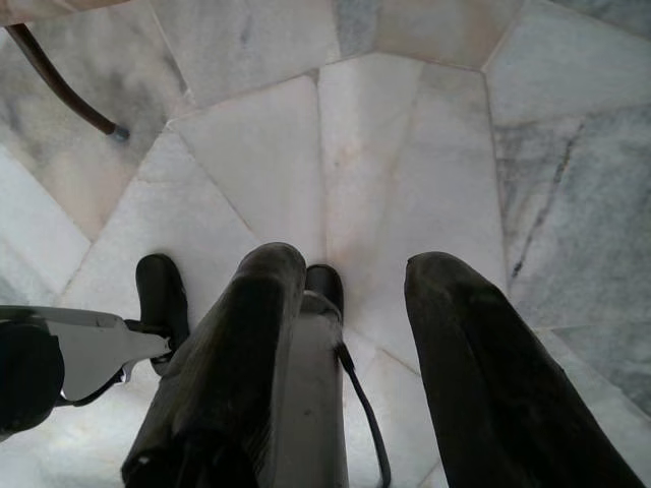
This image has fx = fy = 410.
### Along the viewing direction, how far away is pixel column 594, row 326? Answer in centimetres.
about 60.6 centimeters

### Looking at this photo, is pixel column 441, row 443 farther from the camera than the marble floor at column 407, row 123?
nope

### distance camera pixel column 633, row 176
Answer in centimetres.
about 58.6 centimeters

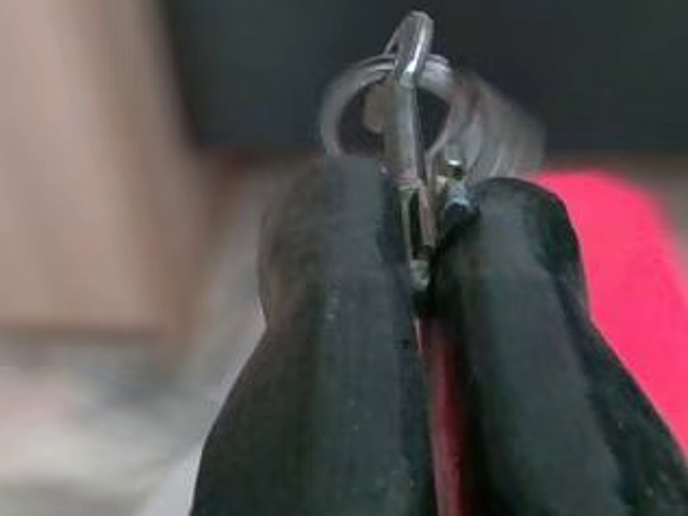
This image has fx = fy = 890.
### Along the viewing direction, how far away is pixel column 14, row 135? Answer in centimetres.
about 80.9 centimeters

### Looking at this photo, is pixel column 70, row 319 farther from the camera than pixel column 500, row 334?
yep

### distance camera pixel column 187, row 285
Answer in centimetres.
about 108.1 centimeters

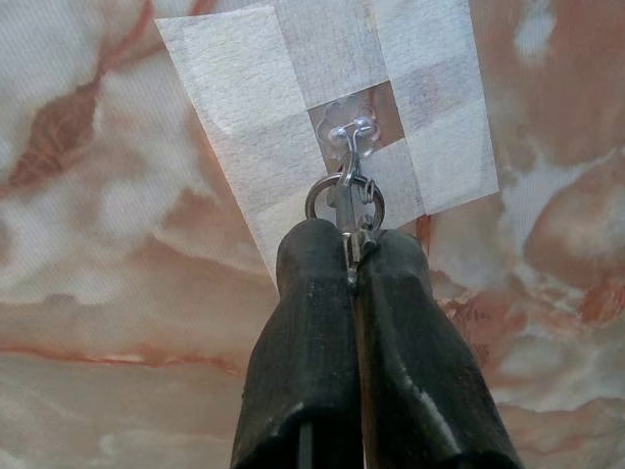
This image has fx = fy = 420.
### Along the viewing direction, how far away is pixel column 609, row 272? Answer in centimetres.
about 19.5 centimeters

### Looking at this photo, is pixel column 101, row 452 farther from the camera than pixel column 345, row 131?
yep

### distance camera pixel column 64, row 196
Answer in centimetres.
about 12.4 centimeters

